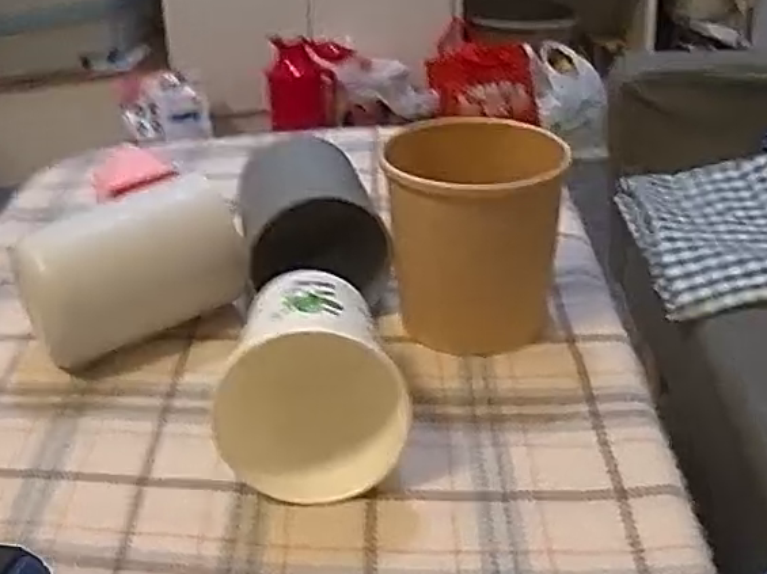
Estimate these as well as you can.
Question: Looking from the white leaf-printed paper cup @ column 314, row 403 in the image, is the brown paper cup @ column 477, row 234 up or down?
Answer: up

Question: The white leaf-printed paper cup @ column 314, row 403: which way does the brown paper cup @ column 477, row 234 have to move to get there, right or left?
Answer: left

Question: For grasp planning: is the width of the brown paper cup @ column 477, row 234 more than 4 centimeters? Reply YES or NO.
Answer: YES

